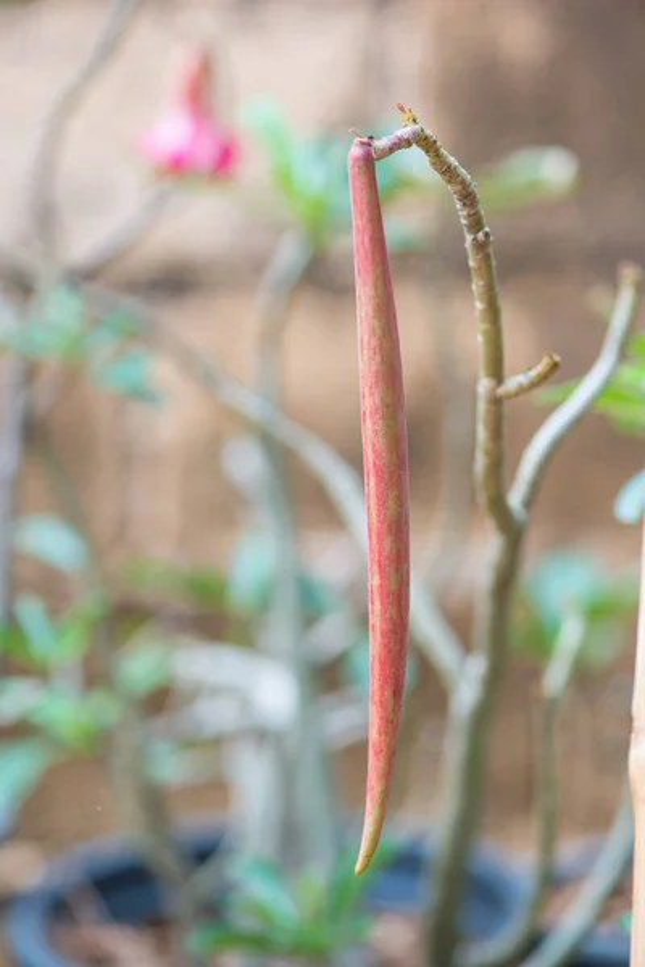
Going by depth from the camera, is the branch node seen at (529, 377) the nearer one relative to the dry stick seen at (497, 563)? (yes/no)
Yes.
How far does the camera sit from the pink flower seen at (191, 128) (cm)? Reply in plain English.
The pink flower seen at (191, 128) is at a depth of 76.3 cm.
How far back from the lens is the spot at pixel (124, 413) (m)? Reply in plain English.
From the lens, the spot at pixel (124, 413) is about 1.042 m away.
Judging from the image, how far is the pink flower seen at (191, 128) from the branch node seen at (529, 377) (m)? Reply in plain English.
The real-world distance between the pink flower seen at (191, 128) and the branch node seen at (529, 377) is approximately 0.354 m.
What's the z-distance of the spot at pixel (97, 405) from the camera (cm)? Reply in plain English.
Measured from the camera, the spot at pixel (97, 405) is 104.3 cm away.
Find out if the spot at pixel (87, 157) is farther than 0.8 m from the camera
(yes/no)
Yes.
